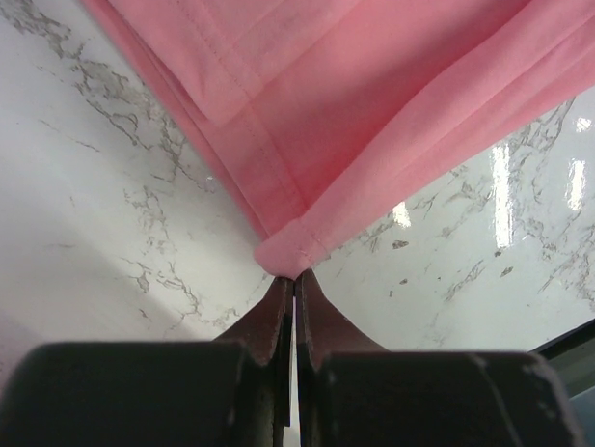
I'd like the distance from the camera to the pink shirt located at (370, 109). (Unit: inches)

6.7 inches

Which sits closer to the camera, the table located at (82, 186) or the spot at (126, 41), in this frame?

the spot at (126, 41)

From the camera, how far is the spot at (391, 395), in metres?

0.031 metres

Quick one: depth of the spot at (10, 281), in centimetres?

16.9 centimetres

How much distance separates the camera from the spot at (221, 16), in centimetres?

12.7 centimetres

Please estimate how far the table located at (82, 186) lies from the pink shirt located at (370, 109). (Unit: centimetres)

12.7 centimetres

